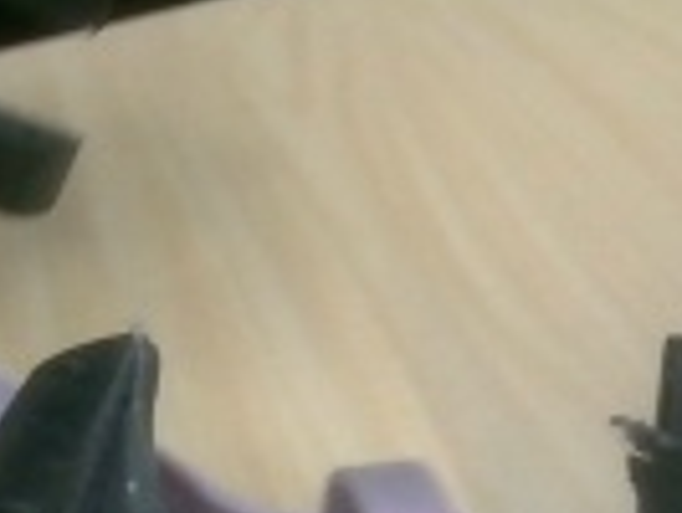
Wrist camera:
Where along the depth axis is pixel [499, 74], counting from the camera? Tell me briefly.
14.9 in from the camera.
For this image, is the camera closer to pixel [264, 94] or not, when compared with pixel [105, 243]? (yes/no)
No.
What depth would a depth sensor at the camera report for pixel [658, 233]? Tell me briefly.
It's roughly 12.5 in from the lens.
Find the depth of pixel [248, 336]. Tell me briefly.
The camera is 11.7 in from pixel [248, 336].
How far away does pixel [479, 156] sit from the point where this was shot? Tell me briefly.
Maybe 13.6 in.
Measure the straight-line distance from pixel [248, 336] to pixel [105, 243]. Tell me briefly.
Somewhere around 2.4 in.
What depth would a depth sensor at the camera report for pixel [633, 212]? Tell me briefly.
12.7 in from the camera.
